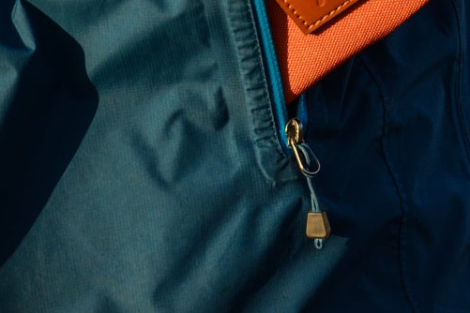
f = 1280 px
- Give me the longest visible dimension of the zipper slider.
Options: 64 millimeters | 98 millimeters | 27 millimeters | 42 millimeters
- 42 millimeters
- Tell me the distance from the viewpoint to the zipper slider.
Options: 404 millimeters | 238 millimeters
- 404 millimeters
